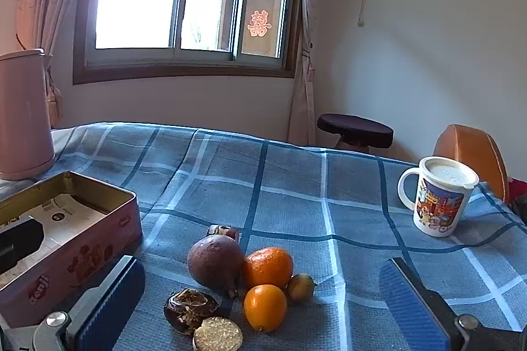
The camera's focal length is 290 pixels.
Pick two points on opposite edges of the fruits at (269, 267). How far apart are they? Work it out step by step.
Real span: about 4.4 cm
Edges: (243, 267), (293, 268)
Apparent span = sqrt((293 - 243)^2 + (268 - 267)^2) = 50 px
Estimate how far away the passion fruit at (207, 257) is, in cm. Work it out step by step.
Real span: about 4.8 cm
Edges: (189, 250), (241, 271)
Apparent span = sqrt((241 - 189)^2 + (271 - 250)^2) = 56 px
Depth = focal length * real span / apparent span = 290 * 4.8 / 56 = 24.9 cm
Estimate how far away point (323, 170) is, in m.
0.46
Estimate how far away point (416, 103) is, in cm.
209.1
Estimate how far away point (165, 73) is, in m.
1.37
